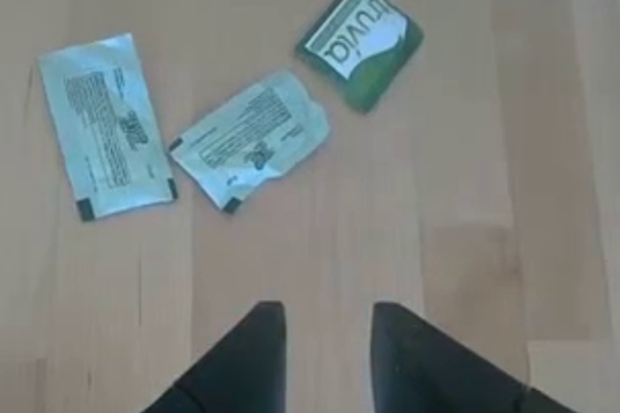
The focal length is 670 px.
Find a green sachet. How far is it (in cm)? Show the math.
Pixel: (359, 43)
Opposite edges: (326, 13), (394, 74)
Apparent span = √((394 - 326)² + (74 - 13)²) = 91 px
True span ≈ 3.9 cm
Distance = focal length × true span / apparent span = 670 × 3.9 / 91 = 28.7 cm
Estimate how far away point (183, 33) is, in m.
0.254
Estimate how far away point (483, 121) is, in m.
0.293
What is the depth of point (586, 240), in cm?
29.7
